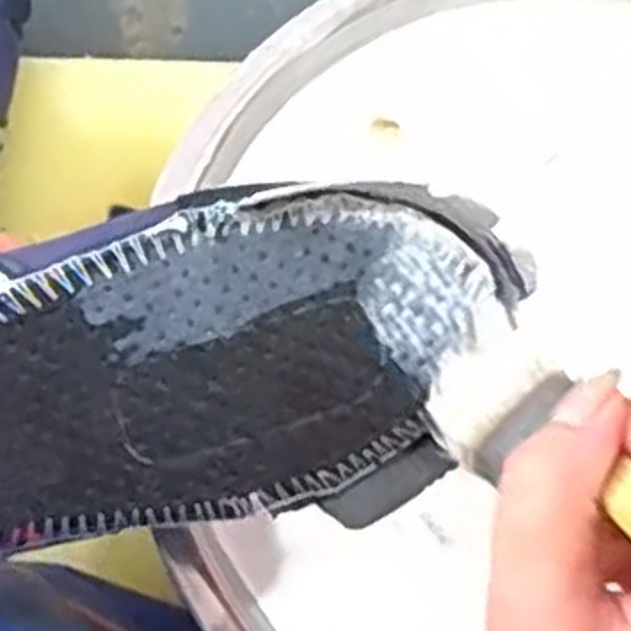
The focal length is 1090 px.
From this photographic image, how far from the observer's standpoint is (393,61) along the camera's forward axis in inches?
17.76

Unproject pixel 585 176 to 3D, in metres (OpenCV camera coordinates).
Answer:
(0.111, -0.058, 0.449)

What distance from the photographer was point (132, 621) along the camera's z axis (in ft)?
1.441

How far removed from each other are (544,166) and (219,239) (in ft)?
0.709

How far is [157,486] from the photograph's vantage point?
289 mm

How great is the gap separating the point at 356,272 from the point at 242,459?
5.7 centimetres

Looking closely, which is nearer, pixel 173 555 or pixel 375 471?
pixel 375 471

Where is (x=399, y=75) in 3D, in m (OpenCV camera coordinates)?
(0.035, -0.101, 0.452)

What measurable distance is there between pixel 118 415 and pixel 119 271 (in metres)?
0.036

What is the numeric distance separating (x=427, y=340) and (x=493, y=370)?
0.079ft

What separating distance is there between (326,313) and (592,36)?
23.3cm

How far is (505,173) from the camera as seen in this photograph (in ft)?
1.472

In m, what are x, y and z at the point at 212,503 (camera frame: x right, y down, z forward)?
(-0.027, 0.049, 0.295)

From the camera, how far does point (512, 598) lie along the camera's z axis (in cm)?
23.6

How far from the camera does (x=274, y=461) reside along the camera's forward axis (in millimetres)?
296

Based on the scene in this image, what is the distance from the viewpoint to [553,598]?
23.2 centimetres

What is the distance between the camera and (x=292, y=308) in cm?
28.3

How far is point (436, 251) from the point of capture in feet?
0.982

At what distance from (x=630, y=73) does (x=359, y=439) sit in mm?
234
